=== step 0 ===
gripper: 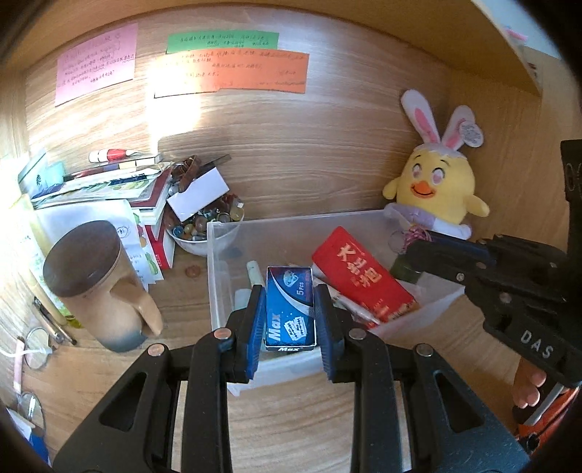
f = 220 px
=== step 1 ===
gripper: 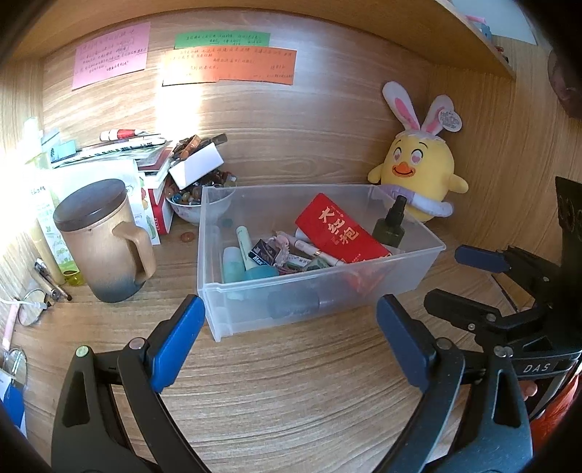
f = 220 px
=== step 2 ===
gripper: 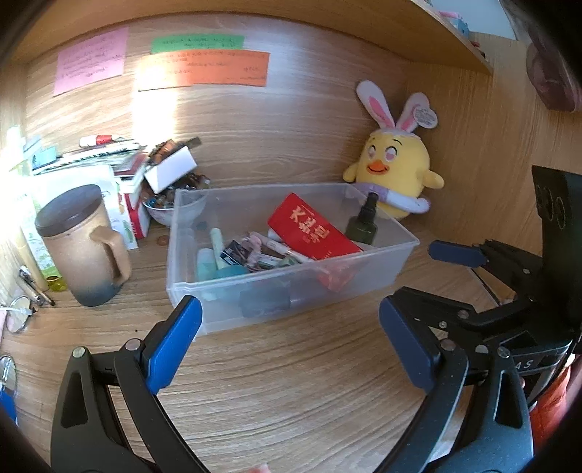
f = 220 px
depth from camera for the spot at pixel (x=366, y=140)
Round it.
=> It's about 44 cm away.
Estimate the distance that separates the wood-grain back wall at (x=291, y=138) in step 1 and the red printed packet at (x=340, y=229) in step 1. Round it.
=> Close to 20 cm.
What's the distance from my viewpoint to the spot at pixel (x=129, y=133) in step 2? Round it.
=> The spot at pixel (x=129, y=133) in step 2 sits about 26 cm away.
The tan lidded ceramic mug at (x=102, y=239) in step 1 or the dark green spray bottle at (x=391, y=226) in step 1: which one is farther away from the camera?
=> The dark green spray bottle.
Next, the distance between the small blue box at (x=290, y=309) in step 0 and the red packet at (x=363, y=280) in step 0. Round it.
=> It comes to 14 cm.
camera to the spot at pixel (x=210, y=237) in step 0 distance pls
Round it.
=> 21 cm, roughly.
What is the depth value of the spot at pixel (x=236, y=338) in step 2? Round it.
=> Roughly 19 cm from the viewpoint.
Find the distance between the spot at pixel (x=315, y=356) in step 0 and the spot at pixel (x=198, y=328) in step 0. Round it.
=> About 14 cm.
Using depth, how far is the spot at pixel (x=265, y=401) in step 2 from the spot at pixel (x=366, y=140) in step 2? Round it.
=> Just about 49 cm.
